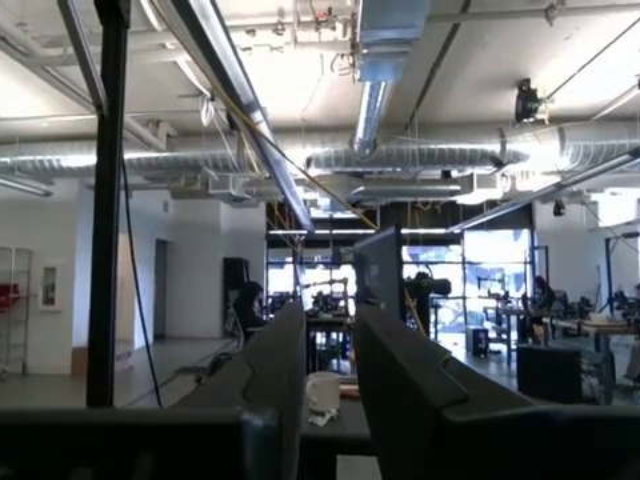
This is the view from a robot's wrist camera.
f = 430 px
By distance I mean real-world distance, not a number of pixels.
How far is the spot at pixel [536, 110] from the spot at pixel [551, 207]? Tell me briefly. Best guess: 2.14 m.
Work out how far the spot at pixel [448, 40] is from the camera's viewpoint. Answer in a sentence. It's 3.24 m away.
Check if the spot at pixel [536, 110] is closer to camera than the spot at pixel [40, 258]. Yes
I'd like the distance from the camera to the spot at pixel [223, 126]. Tell me briefly. Maybe 4.45 m.
Give an estimate of the distance between the spot at pixel [40, 258] and the spot at pixel [223, 126]. Tell me briefly. Straight line: 3.01 m.
Are the camera and the spot at pixel [11, 291] more than 7 m apart? No
How far is the spot at pixel [551, 207] from where the picture was taken? Tell me briefly. 5.74 m.
